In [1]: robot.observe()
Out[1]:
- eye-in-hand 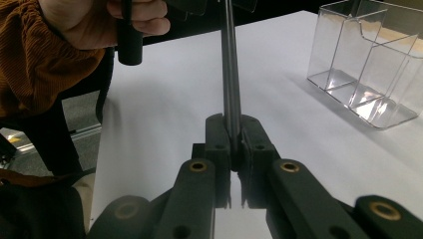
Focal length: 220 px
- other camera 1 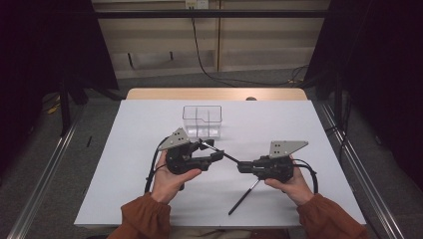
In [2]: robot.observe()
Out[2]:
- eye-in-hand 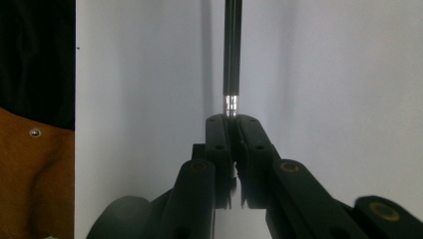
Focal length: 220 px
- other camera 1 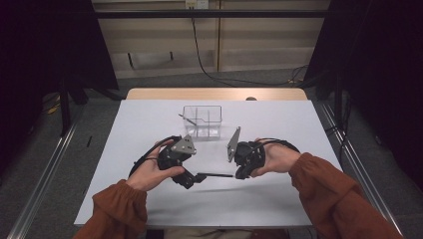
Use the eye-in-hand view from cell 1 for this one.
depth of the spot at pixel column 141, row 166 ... 0.237 metres
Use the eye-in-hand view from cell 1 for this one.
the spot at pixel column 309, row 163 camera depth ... 0.215 metres
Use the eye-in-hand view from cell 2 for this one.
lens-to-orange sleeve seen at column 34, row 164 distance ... 0.219 metres
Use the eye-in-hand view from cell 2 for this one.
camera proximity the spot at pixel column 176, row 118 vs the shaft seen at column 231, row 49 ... the shaft seen at column 231, row 49
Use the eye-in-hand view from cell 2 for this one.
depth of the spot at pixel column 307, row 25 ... 0.155 metres
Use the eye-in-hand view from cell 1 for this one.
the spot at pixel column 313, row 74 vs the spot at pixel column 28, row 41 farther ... the spot at pixel column 313, row 74
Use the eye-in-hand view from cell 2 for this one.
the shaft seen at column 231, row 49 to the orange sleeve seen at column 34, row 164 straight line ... 0.242 metres
